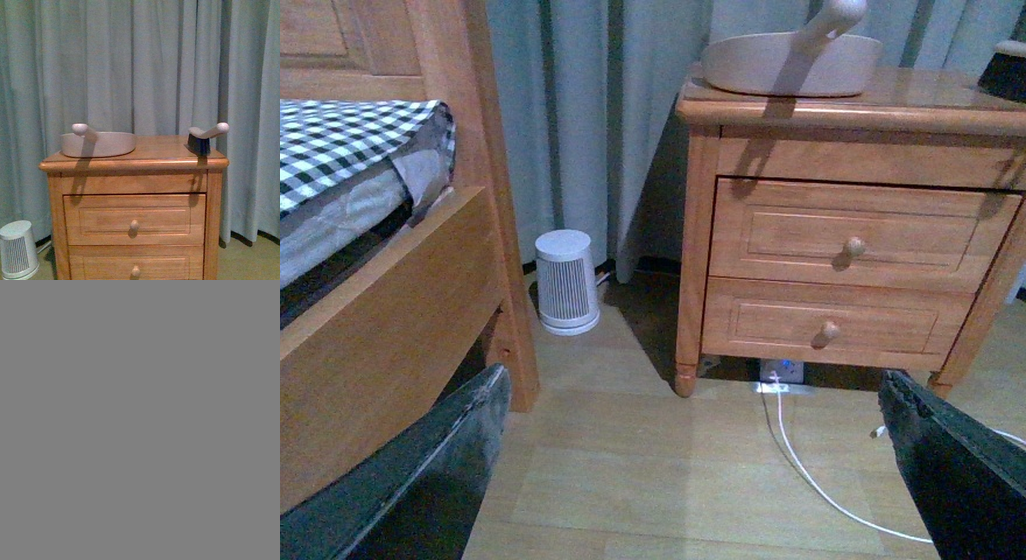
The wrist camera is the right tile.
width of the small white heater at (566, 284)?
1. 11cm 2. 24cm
1
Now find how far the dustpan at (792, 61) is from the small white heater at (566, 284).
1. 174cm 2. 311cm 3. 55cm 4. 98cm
3
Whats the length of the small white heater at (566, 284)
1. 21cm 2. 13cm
1
